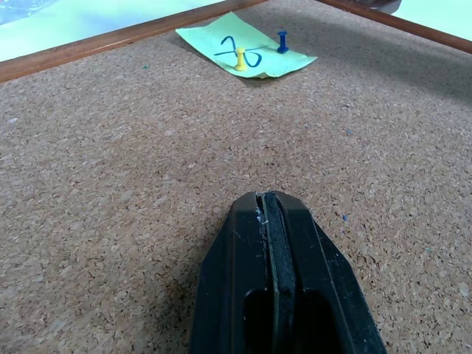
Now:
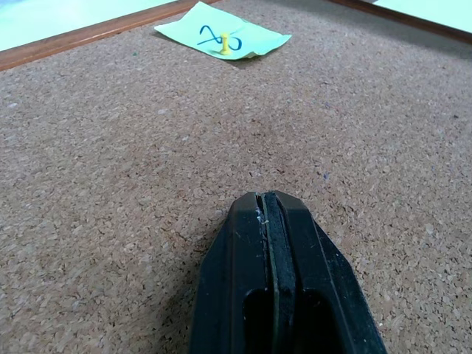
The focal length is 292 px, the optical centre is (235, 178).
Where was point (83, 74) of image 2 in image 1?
[90, 87]
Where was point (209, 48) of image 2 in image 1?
[224, 62]
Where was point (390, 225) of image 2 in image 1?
[417, 282]
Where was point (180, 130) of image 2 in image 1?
[186, 156]
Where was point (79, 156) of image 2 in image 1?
[76, 182]
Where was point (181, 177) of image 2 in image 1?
[184, 212]
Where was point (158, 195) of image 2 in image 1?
[157, 233]
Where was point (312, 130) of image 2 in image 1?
[331, 160]
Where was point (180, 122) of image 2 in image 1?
[187, 145]
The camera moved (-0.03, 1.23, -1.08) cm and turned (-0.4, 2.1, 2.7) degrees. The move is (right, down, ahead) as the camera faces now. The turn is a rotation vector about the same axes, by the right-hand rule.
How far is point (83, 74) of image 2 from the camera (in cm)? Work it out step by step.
Match in image 1: (90, 87)
Lens distortion: small
With the camera's turn undone = (90, 87) rotated by (0.4, -2.1, -2.7) degrees = (72, 90)
Disparity in y = 90 - 74 = 16 px
Pixels from centre = 90 - 178 = -88 px
Depth = (focal length × move down - pixels from centre × move ahead) / disparity = (292 × 1.23 - (-88) × (-1.08)) / 16 = (359.16 - 95.04) / 16 = 264.12 / 16 = 16.5 cm
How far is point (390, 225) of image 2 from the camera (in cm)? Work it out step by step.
Match in image 1: (417, 282)
Lens distortion: small
With the camera's turn undone = (417, 282) rotated by (0.4, -2.1, -2.7) degrees = (407, 269)
Disparity in y = 269 - 225 = 44 px
Pixels from centre = 269 - 178 = 91 px
Depth = (focal length × move down - pixels from centre × move ahead) / disparity = (292 × 1.23 - 91 × (-1.08)) / 44 = (359.16 - (-98.28)) / 44 = 457.44 / 44 = 10.4 cm
